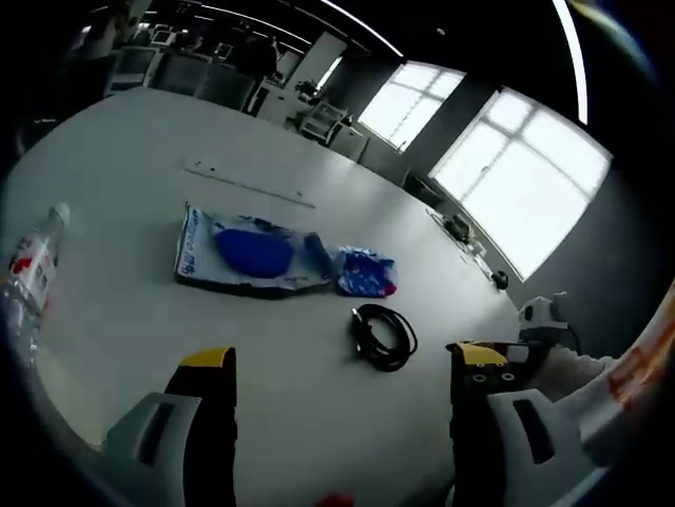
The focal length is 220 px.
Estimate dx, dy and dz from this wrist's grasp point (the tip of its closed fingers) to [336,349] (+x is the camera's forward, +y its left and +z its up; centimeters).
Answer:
(12.2, 0.6, -6.5)

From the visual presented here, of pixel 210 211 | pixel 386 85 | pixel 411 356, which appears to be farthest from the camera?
pixel 386 85

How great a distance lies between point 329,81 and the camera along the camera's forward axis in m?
4.728

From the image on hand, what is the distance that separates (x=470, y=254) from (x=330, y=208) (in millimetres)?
1204

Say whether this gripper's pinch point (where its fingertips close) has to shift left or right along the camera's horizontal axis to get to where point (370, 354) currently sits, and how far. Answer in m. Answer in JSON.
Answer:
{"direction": "right", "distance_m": 0.036}

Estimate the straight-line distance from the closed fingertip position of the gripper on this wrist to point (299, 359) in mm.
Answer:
113

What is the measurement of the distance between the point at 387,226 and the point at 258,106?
2788mm

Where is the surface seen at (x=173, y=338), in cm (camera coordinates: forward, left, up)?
(14.2, 14.9, -7.6)

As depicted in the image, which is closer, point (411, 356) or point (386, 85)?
point (411, 356)

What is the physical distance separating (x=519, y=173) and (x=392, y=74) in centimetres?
331.7

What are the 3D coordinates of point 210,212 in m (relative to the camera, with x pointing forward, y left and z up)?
(0.253, 0.176, 0.051)

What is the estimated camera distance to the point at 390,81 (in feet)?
11.301

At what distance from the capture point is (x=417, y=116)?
291.0 centimetres

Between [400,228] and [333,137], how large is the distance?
2861 mm

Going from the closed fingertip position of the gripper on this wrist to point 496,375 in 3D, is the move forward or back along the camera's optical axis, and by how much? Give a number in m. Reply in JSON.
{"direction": "back", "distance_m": 0.057}

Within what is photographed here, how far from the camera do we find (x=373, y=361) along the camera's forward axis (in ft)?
0.844

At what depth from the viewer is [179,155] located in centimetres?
31.1

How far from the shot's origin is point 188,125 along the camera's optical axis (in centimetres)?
40.6

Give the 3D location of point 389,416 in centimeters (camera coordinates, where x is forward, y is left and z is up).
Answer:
(20.7, -5.4, -19.5)

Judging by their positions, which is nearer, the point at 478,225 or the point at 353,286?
the point at 353,286

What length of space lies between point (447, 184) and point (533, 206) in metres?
1.113

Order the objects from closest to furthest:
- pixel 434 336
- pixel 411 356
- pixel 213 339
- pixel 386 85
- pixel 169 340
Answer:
pixel 169 340 → pixel 213 339 → pixel 411 356 → pixel 434 336 → pixel 386 85

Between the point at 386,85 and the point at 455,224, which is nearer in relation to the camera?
the point at 455,224

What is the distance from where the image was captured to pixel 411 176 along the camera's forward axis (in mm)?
2276

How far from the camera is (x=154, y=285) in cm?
15.8

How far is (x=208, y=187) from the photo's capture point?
306 mm

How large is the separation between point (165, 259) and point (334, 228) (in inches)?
12.87
